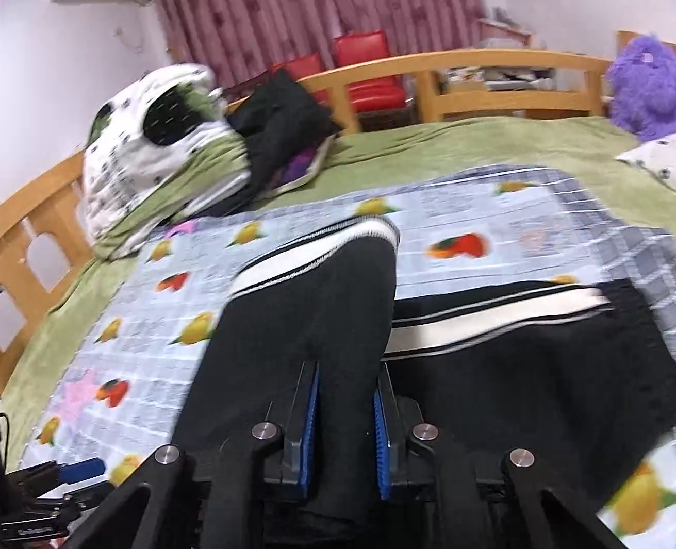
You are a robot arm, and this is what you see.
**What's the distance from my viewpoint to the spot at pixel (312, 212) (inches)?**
Somewhere near 23.6 in.

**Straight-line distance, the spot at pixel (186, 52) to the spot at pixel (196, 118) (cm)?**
The distance is about 207.9 cm.

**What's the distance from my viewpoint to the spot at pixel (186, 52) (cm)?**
The depth is 188.9 cm.

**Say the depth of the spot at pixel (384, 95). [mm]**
Its depth is about 1553 mm.

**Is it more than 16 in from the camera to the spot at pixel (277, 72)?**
Yes

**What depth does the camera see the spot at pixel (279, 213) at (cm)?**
64.2 cm from the camera.

